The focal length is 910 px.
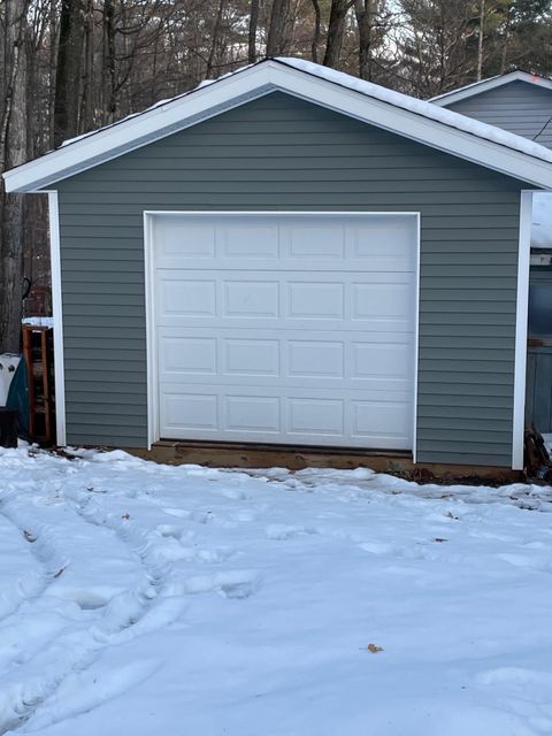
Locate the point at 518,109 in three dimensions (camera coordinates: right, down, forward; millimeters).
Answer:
(4020, -4287, 15109)

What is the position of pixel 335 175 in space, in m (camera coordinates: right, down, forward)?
(0.53, -1.71, 8.10)

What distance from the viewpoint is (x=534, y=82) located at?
48.6ft

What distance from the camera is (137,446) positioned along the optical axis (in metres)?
8.78

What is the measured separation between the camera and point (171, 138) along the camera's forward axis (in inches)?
328

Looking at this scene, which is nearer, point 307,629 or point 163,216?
point 307,629

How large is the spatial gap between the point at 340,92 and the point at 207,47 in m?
20.8

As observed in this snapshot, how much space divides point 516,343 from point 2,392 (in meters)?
5.09

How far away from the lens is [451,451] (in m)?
8.20

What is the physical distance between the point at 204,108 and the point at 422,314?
2683 millimetres

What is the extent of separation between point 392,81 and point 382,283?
2390 cm

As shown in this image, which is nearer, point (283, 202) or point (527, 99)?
point (283, 202)

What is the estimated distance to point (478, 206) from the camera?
789 centimetres

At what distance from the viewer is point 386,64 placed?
2984 cm

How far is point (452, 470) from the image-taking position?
26.9 ft

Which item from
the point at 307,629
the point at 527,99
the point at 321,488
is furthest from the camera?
the point at 527,99

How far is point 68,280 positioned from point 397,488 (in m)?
3.71

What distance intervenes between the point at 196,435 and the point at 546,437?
3634 mm

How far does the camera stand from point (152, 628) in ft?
13.0

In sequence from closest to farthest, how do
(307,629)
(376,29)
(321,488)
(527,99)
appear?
1. (307,629)
2. (321,488)
3. (527,99)
4. (376,29)

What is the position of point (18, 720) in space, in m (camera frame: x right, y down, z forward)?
(-0.90, 1.23, 3.18)

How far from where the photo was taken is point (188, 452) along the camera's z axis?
342 inches

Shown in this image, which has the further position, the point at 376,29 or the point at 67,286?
the point at 376,29
